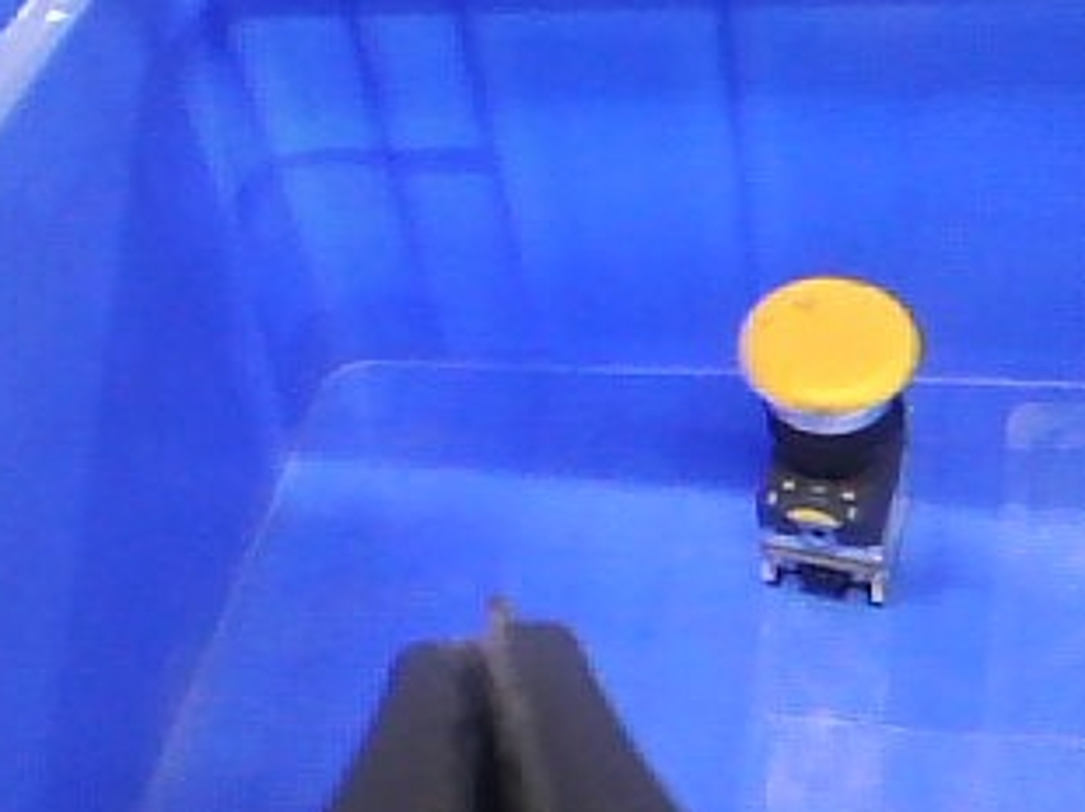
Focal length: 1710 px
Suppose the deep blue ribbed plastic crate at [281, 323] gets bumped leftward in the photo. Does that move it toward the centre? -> no
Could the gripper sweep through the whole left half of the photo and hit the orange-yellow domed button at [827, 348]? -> no
